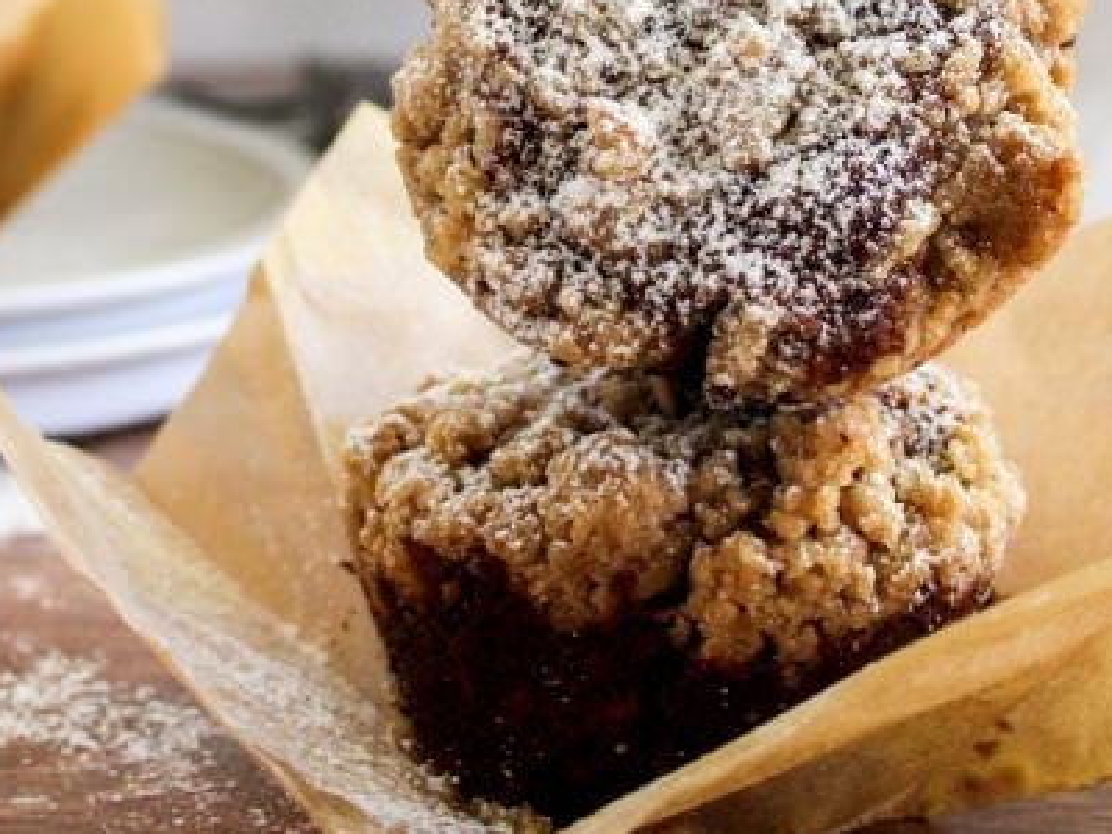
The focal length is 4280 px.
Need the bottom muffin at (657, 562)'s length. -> roughly 0.068m
